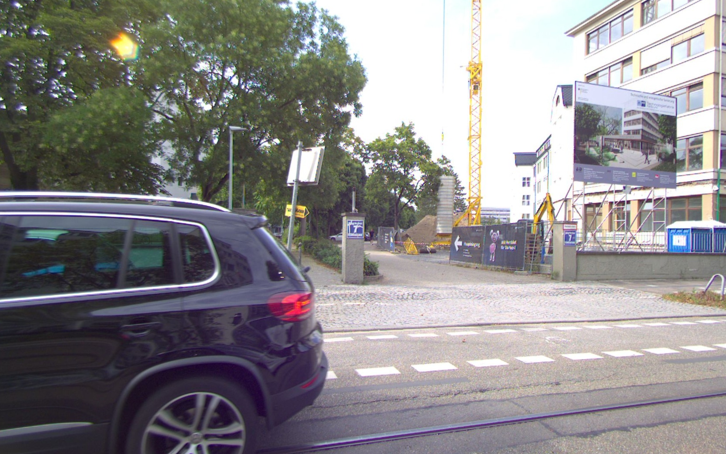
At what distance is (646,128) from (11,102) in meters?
24.1

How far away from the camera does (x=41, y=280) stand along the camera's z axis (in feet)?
9.15

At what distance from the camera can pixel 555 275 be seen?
47.1 feet

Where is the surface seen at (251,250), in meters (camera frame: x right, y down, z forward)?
(-0.72, 0.15, 2.81)

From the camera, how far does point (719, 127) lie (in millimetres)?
28899

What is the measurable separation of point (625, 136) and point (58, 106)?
22154 millimetres

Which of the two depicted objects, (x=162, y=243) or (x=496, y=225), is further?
(x=496, y=225)

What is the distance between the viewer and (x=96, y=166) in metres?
18.7

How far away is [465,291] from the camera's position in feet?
36.6

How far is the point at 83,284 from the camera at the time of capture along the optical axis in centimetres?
290

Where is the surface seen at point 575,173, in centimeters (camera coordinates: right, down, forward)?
(773, -187, 1522)

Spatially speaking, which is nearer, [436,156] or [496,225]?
[496,225]

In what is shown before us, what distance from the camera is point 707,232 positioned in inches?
704

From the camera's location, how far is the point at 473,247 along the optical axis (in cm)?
2042

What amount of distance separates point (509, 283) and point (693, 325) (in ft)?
17.4

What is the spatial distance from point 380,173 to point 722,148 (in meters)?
28.3

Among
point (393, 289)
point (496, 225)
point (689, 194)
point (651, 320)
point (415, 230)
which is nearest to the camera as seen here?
point (651, 320)

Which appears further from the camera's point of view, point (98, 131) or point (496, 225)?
point (496, 225)

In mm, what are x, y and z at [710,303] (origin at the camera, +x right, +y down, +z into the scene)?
(8703, 1831, 10388)

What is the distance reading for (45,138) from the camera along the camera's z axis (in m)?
15.9

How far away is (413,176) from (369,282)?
34.7 meters

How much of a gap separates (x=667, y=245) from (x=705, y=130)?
16.9 m

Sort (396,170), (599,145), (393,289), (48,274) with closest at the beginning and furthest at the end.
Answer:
(48,274) → (393,289) → (599,145) → (396,170)
